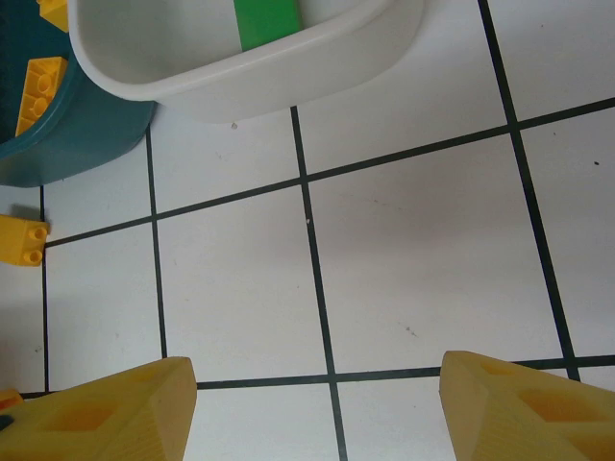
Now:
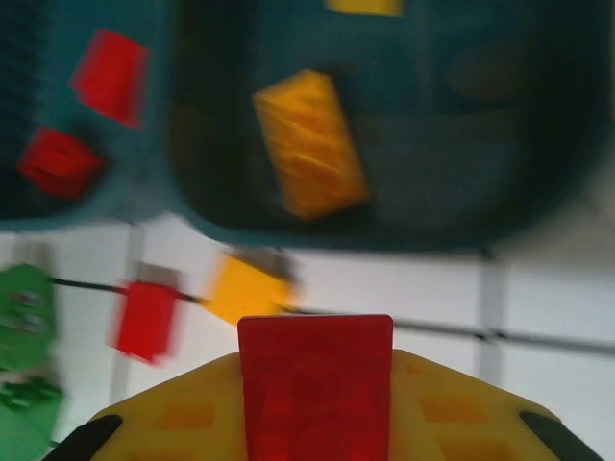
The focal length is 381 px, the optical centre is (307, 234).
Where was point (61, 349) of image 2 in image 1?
out of view
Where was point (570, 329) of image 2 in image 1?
[194, 196]
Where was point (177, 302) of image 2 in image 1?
out of view
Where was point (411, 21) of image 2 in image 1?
hidden
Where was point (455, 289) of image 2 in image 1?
[133, 193]
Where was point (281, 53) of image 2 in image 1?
[21, 68]
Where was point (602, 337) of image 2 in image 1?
[210, 194]
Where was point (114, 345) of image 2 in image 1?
out of view
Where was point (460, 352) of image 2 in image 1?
[140, 235]
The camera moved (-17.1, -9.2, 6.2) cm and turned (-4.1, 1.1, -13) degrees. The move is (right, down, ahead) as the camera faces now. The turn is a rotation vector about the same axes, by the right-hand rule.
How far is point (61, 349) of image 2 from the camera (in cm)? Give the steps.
Same point in image 1: out of view, so can't triangulate
Depth ≈ 24.1 cm
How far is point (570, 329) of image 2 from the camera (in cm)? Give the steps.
Same point in image 1: (194, 196)
Lens distortion: small
With the camera's turn undone = (194, 196) rotated by (4.1, -1.1, 13) degrees = (199, 142)
Shift in x = 199 − 570 = -371 px
Pixels from centre = 199 − 307 = -108 px
Depth = (focal length × move right − pixels from centre × move ahead) ÷ shift = (381 × (-17.1) − (-108) × 6.2) ÷ (-371) = (-6515.1 − (-669.6)) ÷ (-371) = -5845.5 ÷ (-371) = 15.8 cm
